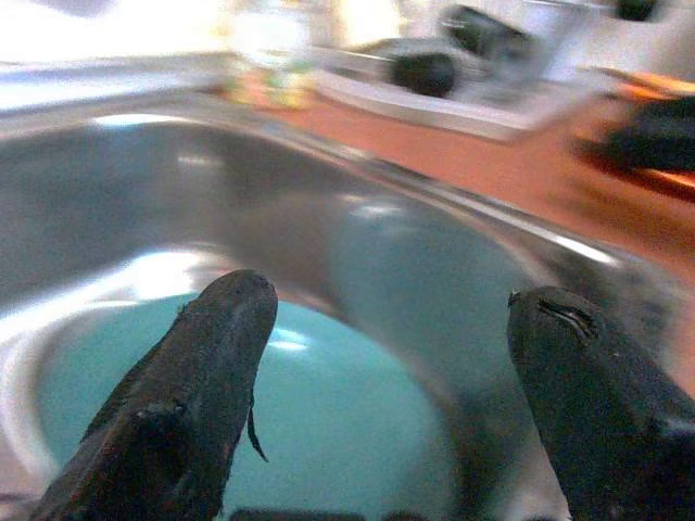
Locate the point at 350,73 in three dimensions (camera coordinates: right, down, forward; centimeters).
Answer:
(-0.1, -21.6, 48.7)

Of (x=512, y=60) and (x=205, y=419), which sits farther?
(x=512, y=60)

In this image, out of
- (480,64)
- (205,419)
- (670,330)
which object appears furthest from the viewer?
(480,64)

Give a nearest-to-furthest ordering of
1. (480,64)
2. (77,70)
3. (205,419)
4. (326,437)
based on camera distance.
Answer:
(205,419), (326,437), (77,70), (480,64)

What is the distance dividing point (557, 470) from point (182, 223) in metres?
0.388

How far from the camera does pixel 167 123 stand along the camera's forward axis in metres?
0.362

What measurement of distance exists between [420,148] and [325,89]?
151mm

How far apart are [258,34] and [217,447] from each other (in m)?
0.401

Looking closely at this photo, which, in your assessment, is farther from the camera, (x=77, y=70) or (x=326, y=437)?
(x=77, y=70)

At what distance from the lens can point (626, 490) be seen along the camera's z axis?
0.062 m

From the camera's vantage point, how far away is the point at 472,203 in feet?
0.938

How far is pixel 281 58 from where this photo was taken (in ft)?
1.340

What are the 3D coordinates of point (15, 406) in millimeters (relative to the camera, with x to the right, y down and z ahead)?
(-167, 70, 217)

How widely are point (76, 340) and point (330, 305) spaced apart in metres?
0.192

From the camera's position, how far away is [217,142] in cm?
37.3

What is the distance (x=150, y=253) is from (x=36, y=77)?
16.7 centimetres

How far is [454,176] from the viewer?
339mm

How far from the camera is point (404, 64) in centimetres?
43.7

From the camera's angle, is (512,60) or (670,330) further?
(512,60)

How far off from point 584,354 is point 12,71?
0.448 meters

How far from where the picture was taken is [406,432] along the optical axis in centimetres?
27.2

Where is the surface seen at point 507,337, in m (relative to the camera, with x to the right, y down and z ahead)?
(0.037, 0.017, 0.104)

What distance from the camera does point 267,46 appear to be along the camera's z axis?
1.301 feet
